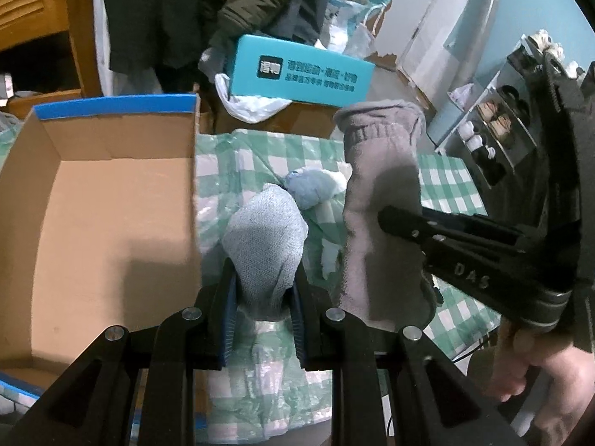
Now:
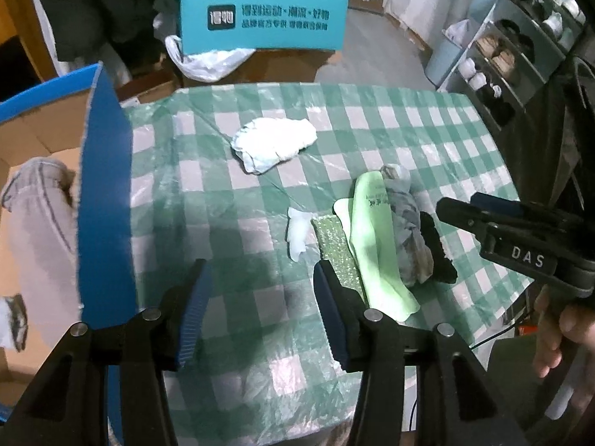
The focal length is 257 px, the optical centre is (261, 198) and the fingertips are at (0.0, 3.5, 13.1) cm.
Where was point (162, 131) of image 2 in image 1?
[225, 163]
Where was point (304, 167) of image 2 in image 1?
[333, 209]
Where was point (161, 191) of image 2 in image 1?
[226, 212]
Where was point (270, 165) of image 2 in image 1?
[312, 205]
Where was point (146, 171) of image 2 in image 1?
[211, 194]
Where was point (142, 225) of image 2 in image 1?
[207, 237]
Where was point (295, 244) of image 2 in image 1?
[326, 267]
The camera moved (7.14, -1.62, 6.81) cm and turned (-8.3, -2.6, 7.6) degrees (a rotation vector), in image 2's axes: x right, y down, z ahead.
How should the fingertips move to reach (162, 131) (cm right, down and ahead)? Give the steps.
In image 1: (225, 163)
Lens distortion: too large to triangulate
Depth ≈ 27.5 cm
Right of the camera ≈ -11.4 cm
Down from the camera ≈ -7.8 cm
Offset = (right, down, depth) - fingertips = (-11.4, -7.8, 27.5) - (0.0, 3.5, 13.1) = (-11.4, -11.3, 14.4) cm
Between the fingers? no
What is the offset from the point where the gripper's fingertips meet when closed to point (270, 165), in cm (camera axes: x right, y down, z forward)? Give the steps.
In image 1: (312, 205)
Lens distortion: small
Without the rotation = (312, 205) rotated by (8.3, 2.6, -7.6) degrees = (323, 160)
Disparity in x = 323 - 270 = 53 px
Pixels from centre = 323 - 261 = 62 px
Depth = (focal length * move right - pixels from centre * move ahead) / disparity = (257 * 7.14 - 62 * 6.81) / 53 = (1834.98 - 422.22) / 53 = 1412.76 / 53 = 26.7 cm
Right of the camera = (x - centre x) * depth / focal length = (270 - 261) * 26.7 / 257 = 0.9 cm
Down from the camera = (y - centre y) * depth / focal length = (165 - 198) * 26.7 / 257 = -3.4 cm
Offset = (right, down, depth) - fingertips = (0.9, -3.4, 26.7) - (0.0, 3.5, 13.1) = (0.9, -6.9, 13.6) cm
Between the fingers? no
